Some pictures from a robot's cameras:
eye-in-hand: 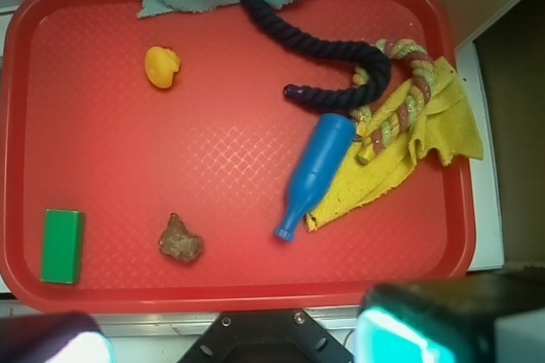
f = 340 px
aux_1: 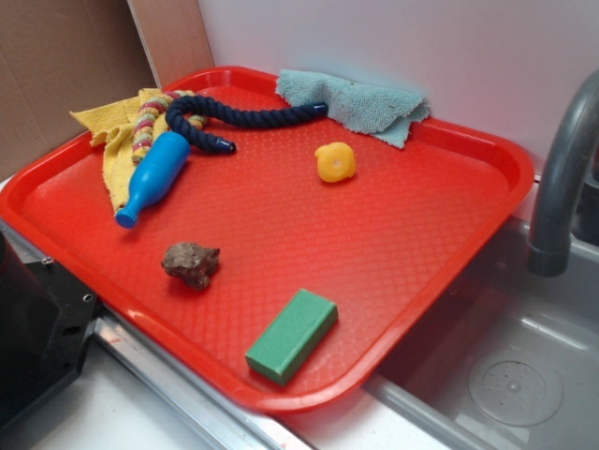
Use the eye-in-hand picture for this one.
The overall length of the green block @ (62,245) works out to 61 mm.
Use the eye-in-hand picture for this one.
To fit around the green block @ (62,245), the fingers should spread 31 mm.
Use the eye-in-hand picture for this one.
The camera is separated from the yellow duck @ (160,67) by 281 mm.
